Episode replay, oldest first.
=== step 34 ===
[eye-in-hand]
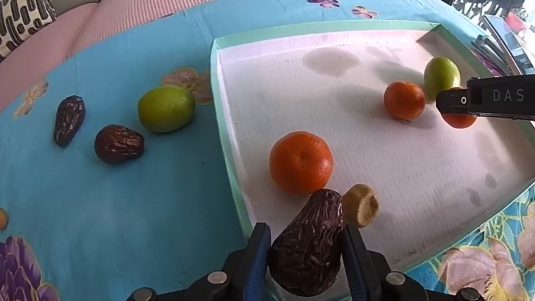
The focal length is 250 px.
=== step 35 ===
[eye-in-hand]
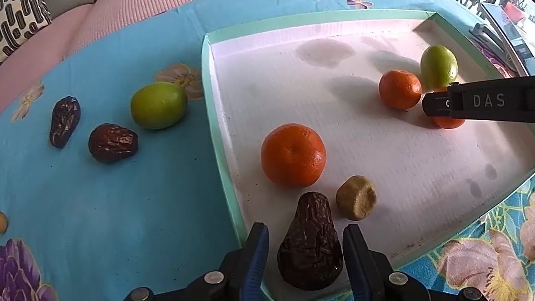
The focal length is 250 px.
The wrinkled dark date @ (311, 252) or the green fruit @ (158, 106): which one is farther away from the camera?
The green fruit

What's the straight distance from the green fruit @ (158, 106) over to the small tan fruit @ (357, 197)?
160 mm

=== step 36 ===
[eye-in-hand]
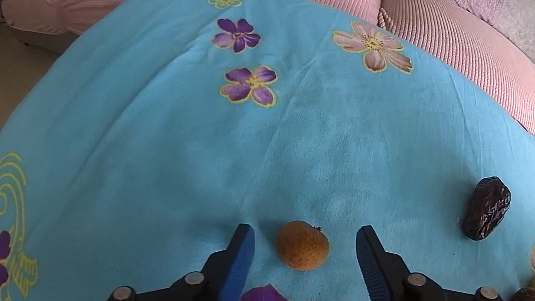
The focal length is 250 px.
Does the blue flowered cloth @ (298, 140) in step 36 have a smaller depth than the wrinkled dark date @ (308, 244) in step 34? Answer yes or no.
No

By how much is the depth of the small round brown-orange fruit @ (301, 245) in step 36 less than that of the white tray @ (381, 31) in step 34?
150 mm

